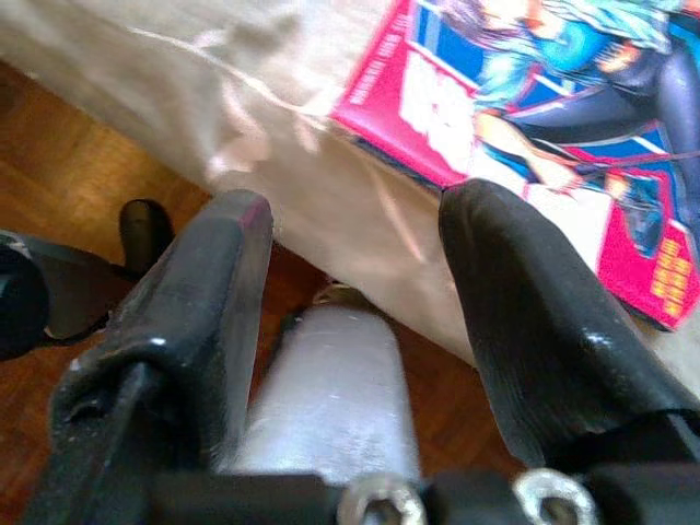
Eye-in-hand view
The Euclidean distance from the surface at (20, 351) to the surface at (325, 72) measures 30 centimeters.
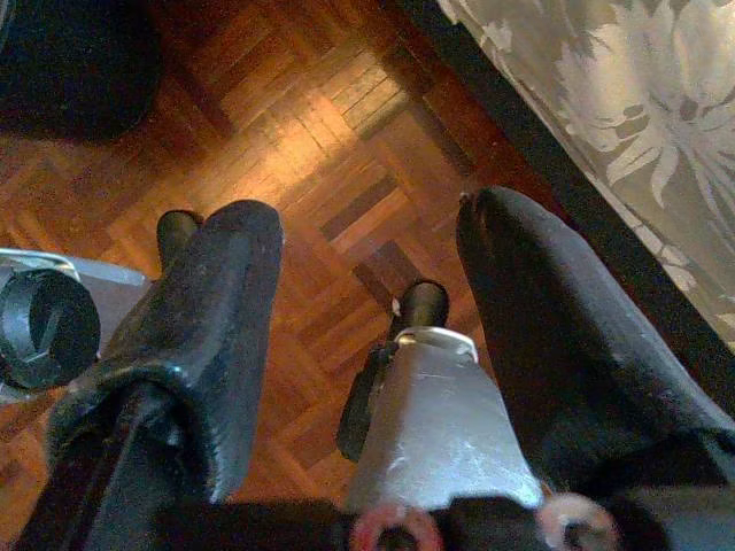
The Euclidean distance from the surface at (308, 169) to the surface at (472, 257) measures 58 centimeters.
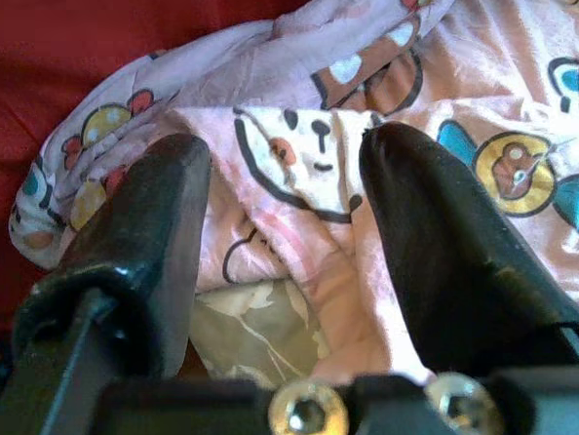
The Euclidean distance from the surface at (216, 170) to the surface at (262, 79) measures 12 centimeters.
